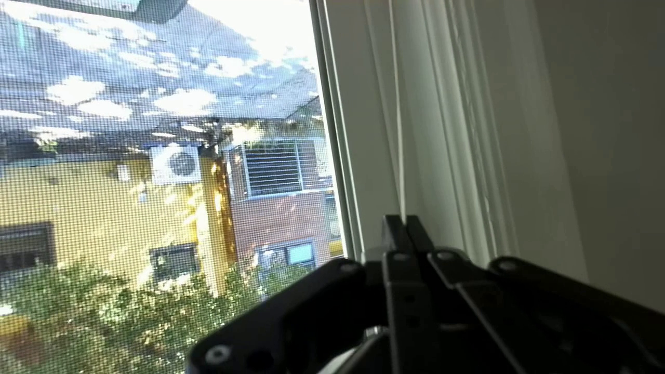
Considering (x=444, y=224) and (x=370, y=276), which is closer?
(x=370, y=276)

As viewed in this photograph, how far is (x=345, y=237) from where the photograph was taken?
10.13 inches

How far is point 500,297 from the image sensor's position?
0.322 feet

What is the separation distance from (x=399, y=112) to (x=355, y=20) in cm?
7.1

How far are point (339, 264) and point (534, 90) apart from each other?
245 mm

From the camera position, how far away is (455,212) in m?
0.26

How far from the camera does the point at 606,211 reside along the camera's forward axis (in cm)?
34.1

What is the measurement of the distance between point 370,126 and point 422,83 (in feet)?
0.16

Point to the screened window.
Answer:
(156, 208)

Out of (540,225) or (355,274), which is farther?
(540,225)

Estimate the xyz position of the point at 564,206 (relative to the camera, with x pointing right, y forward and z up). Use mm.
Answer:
(175, 290, -13)

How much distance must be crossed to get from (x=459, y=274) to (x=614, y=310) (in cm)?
3.9

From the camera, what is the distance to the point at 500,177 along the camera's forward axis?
255 millimetres

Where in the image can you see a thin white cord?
(399, 120)

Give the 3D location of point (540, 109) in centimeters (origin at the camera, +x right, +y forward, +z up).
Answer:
(15.6, 28.9, 6.1)

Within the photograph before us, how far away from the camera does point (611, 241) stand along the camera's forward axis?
0.34m

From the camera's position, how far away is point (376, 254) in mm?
238

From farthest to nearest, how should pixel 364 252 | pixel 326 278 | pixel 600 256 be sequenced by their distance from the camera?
pixel 600 256
pixel 364 252
pixel 326 278

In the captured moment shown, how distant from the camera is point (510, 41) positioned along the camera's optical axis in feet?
0.92
